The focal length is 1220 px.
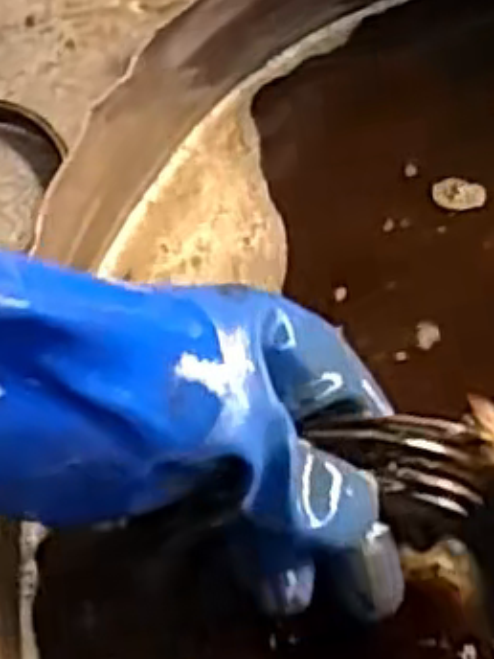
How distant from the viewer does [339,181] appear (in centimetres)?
53.5

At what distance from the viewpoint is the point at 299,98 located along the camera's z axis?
0.558 metres

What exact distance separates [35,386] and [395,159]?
0.798 feet

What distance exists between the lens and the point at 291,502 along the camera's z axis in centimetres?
39.7

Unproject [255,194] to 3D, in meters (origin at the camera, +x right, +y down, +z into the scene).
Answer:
(0.004, -0.059, 0.527)

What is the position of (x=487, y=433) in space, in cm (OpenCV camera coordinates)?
(8.2, 3.5, 43.1)

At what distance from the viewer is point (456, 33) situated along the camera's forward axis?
569 millimetres

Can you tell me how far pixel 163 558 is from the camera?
46.3cm

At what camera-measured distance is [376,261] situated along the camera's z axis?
516mm

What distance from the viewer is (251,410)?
381 millimetres

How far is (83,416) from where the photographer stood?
0.359 meters

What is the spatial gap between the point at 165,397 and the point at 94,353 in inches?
1.12

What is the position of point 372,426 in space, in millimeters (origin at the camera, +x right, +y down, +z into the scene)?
(42, 32, 422)

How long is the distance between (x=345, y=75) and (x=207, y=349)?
0.230 meters

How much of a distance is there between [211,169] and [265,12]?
0.072 m

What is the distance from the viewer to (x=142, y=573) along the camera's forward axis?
462 mm
